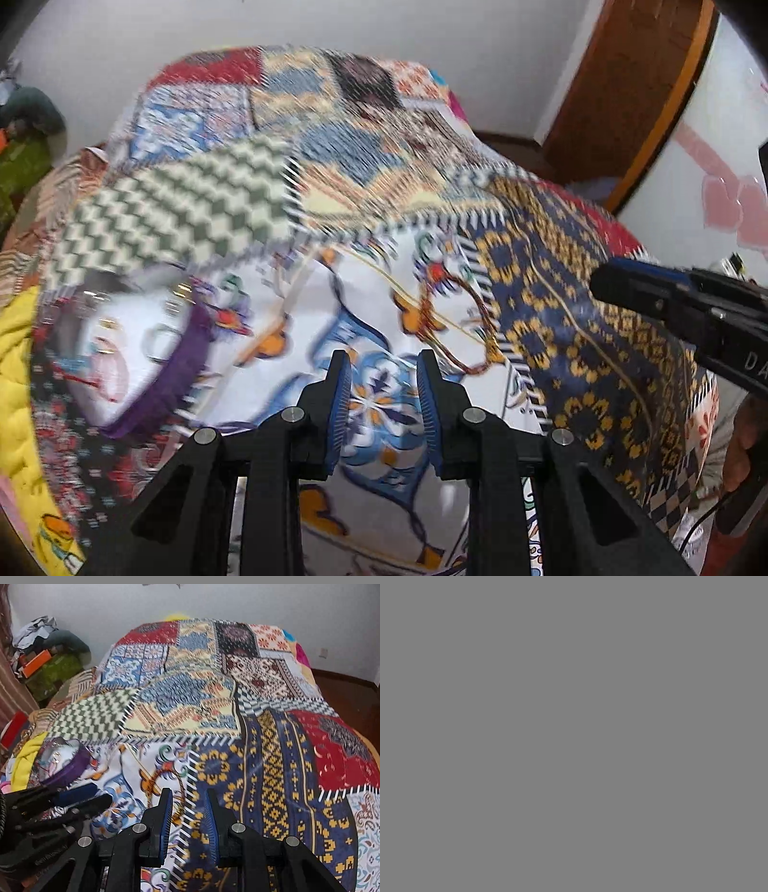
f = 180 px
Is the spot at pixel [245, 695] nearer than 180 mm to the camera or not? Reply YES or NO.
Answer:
NO
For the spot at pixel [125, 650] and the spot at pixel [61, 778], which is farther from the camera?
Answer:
the spot at pixel [125, 650]
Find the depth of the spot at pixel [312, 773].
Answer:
153 mm
